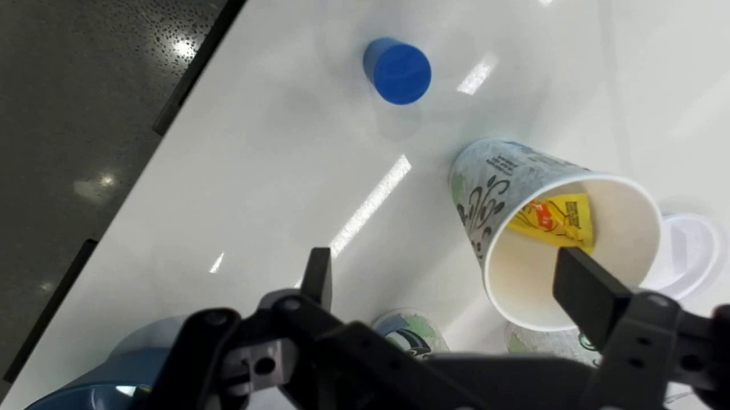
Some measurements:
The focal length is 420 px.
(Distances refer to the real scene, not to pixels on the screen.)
Q1. Please estimate how far the spot at pixel (546, 89) lies from the spot at pixel (353, 90).
A1. 12.8 centimetres.

Q2. how far away is the yellow packet from the camera in this shot
Answer "unknown" if you can't see it.
A2. 25.7 centimetres.

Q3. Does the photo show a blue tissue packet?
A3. No.

Q4. So how far away from us is the spot at pixel (377, 282) in this picture?
A4. 33.7 centimetres.

Q5. Of the two, the cup at (485, 193) and the spot at pixel (158, 123), which one is farther back? Answer "unknown" if you can't see it.
A5. The spot at pixel (158, 123).

